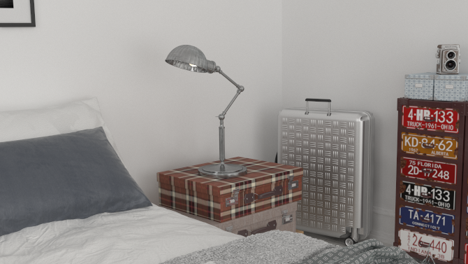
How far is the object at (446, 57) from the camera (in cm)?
328.2
